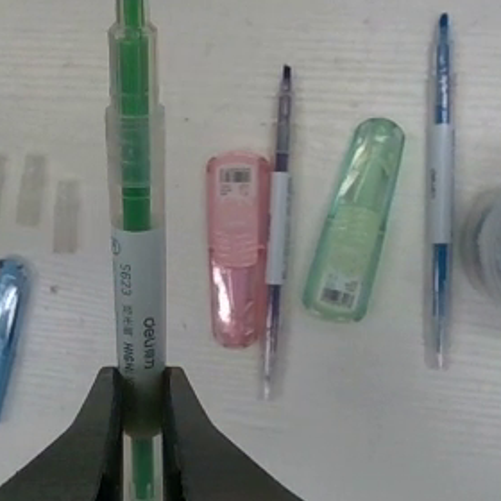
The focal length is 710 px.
Operator: Sliding the green pen at <135, 115> straight sideways in the image until it meets the thin blue pen at <442, 133>, which direction would it travel: left or right?
Robot: right
Operator: Would the thin blue pen at <442, 133> lead if the green pen at <135, 115> and the thin blue pen at <442, 133> got reeled in toward the camera together?
Robot: no
Operator: On which side should I place a label so it sits over the green pen at <135, 115>, right or left?
Robot: left
Operator: Does `assert z(the thin blue pen at <442, 133>) >= z(the green pen at <135, 115>)` pass, with z the distance along the camera's optical axis?
Robot: yes
